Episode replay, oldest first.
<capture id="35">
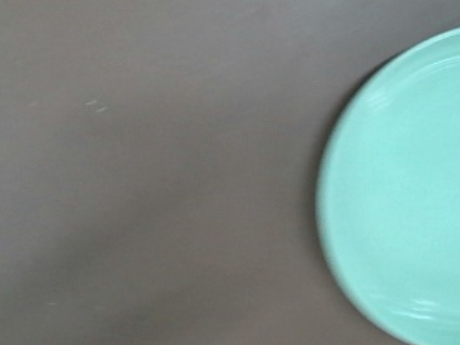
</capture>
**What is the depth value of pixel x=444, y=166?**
13.9 in.

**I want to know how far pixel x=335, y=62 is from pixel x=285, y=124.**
1.9 in.

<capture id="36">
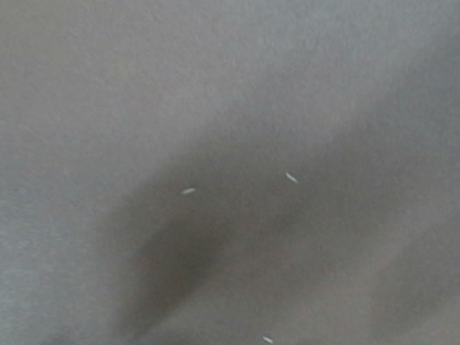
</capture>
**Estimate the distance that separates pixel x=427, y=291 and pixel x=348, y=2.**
3.6 in.

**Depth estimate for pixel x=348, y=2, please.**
6.5 in.

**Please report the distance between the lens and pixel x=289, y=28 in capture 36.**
6.6 in.

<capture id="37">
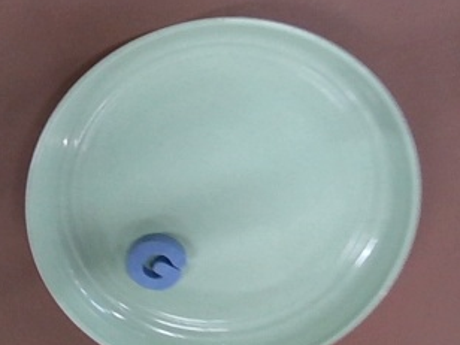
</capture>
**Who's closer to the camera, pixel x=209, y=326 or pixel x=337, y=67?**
Pixel x=337, y=67.

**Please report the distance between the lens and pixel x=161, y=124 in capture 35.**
13.8 in.

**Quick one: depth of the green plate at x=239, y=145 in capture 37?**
11.8 in.

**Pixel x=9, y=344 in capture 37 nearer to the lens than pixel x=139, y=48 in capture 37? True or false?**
False.

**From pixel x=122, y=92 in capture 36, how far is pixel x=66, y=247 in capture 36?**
2.0 in.

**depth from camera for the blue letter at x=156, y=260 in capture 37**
12.4 in.

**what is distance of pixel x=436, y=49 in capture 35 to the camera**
12.9 in.

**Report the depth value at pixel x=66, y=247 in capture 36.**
7.1 in.

